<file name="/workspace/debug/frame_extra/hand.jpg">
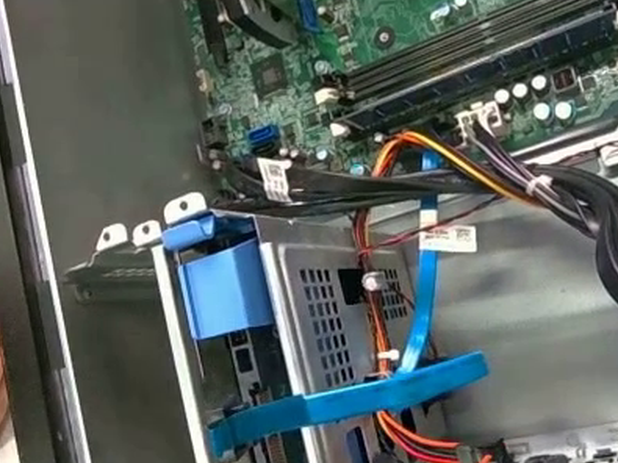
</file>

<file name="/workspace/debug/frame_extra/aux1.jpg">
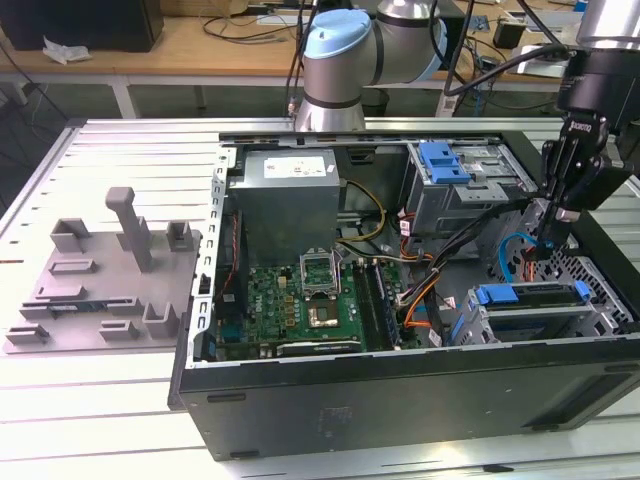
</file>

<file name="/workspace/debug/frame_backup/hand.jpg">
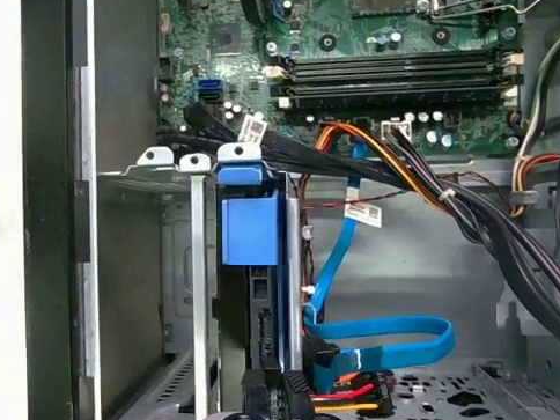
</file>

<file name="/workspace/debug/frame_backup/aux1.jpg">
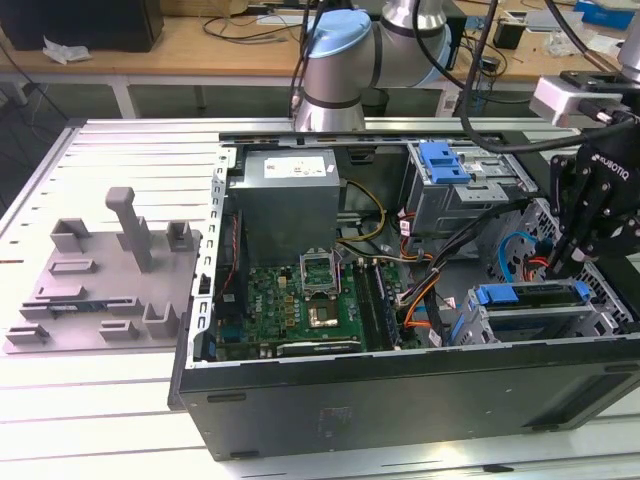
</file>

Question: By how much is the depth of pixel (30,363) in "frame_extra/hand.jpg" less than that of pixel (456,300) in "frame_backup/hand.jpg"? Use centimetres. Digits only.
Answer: 11

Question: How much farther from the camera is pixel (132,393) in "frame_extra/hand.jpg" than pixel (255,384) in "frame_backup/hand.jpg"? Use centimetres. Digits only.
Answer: 12

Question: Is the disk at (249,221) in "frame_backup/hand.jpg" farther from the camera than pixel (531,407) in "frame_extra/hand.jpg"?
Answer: no

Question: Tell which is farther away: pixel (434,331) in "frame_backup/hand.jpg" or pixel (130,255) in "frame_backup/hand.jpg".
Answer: pixel (130,255) in "frame_backup/hand.jpg"

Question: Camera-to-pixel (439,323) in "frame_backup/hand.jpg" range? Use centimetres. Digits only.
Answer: 20

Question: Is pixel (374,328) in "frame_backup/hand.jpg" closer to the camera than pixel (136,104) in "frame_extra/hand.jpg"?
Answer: yes

